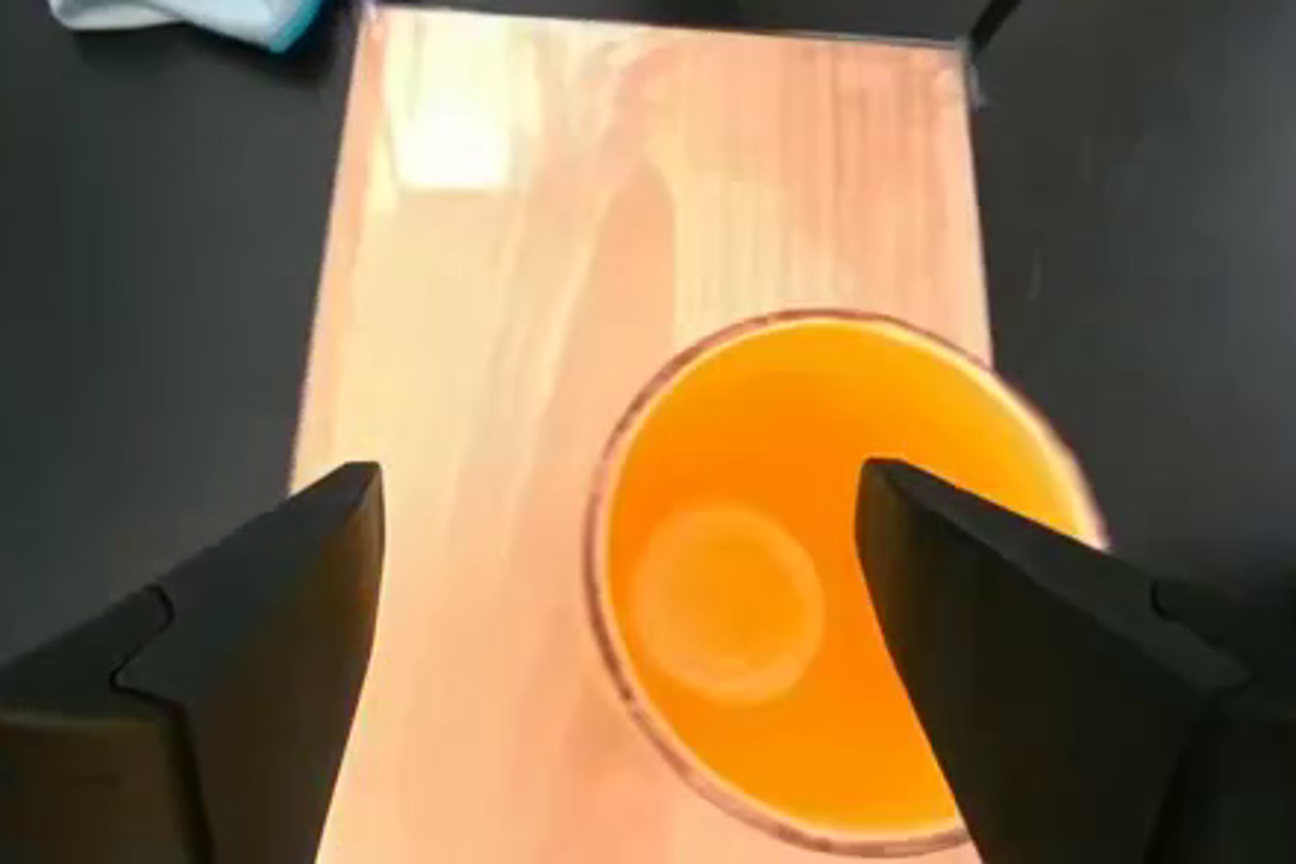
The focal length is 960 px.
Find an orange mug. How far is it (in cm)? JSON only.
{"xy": [809, 392], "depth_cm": 19.5}
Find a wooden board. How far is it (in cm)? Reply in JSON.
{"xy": [621, 186], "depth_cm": 30.3}
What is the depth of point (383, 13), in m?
0.32
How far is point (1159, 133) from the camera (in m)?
0.35
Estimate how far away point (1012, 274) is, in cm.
33.6
